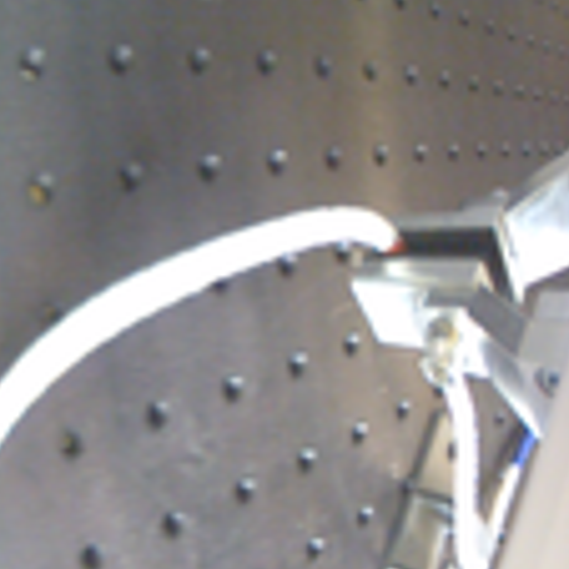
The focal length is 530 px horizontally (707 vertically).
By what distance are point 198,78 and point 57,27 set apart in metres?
0.043

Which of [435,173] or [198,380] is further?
[435,173]

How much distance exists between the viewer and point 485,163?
0.243 metres

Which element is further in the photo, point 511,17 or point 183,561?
point 511,17

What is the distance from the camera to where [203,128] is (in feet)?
0.493

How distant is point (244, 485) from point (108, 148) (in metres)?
0.085

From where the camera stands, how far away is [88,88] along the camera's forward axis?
12.9 centimetres

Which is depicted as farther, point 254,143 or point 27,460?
point 254,143

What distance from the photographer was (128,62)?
0.136 metres

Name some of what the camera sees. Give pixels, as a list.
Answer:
- cable [163,279]

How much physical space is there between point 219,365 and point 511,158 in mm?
187

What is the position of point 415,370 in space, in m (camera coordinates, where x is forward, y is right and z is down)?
(0.207, 0.052, 0.026)

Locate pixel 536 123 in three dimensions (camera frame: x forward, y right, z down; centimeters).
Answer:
(28.1, 14.7, -7.0)

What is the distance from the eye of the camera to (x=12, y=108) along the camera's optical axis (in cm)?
11.7

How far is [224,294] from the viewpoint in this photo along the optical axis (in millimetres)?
154

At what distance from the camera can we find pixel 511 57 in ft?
0.869

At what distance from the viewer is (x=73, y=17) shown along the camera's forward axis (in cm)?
12.6
